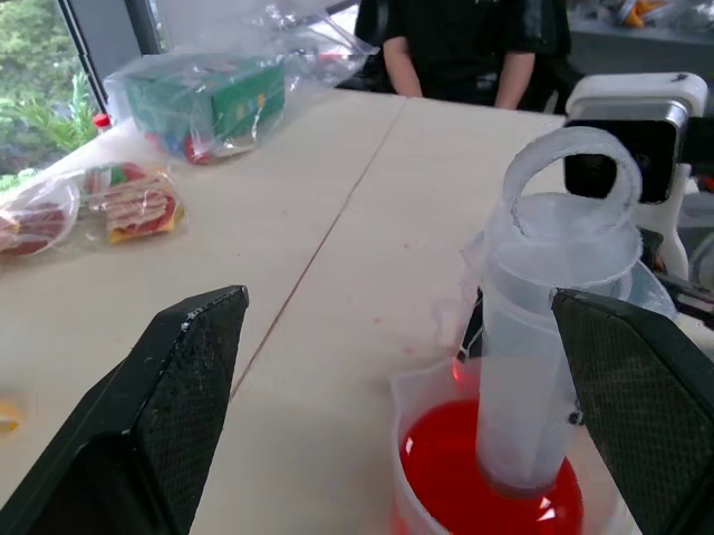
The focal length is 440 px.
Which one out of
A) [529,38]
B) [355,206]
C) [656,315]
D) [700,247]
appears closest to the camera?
[656,315]

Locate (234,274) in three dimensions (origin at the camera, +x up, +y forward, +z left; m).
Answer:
(-0.004, 0.390, 0.107)

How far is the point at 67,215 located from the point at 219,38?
0.341 meters

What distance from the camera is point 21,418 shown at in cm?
28.2

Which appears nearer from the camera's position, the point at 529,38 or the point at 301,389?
the point at 301,389

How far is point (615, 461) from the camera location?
77 millimetres

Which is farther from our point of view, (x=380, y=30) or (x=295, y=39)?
(x=380, y=30)

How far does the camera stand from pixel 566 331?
0.095m

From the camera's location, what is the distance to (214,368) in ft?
0.263

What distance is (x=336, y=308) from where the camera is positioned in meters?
0.363

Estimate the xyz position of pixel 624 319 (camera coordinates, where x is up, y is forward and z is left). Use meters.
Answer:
(-0.009, 0.075, -0.046)

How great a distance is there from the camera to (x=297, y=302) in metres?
0.367

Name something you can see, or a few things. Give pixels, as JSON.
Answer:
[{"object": "red liquid", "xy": [491, 504]}]

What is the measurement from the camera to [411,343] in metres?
0.336

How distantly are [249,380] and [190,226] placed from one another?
0.646ft

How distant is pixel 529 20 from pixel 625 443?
3.617 feet

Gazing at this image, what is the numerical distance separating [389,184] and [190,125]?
0.233 metres

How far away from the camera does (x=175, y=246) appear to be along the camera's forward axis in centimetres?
41.5
